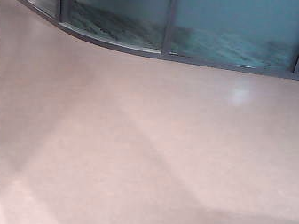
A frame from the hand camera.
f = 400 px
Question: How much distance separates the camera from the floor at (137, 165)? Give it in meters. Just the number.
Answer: 1.710

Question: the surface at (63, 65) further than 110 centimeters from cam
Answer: yes

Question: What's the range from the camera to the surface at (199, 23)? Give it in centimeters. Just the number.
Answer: 296.2

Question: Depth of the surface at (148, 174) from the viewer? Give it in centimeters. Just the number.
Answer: 167.8

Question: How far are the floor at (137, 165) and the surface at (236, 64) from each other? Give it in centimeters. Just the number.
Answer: 169.6

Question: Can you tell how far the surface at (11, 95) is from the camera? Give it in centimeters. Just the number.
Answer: 205.2

